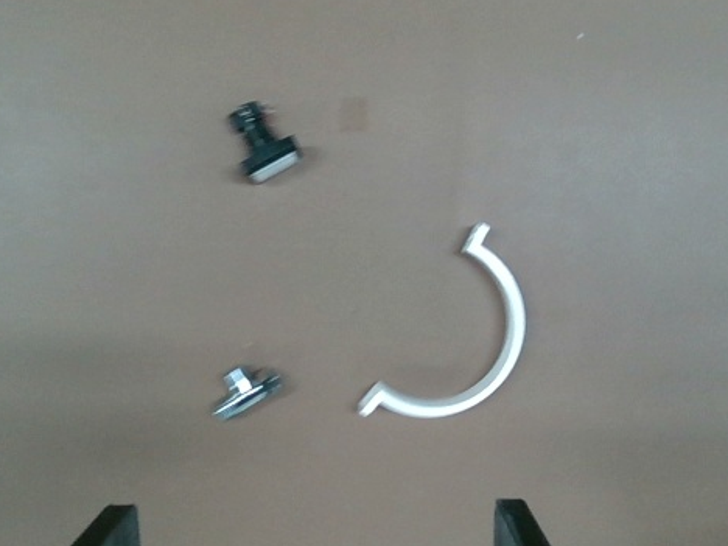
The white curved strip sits 54 centimetres from the camera.
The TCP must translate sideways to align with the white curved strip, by 3 centimetres right.
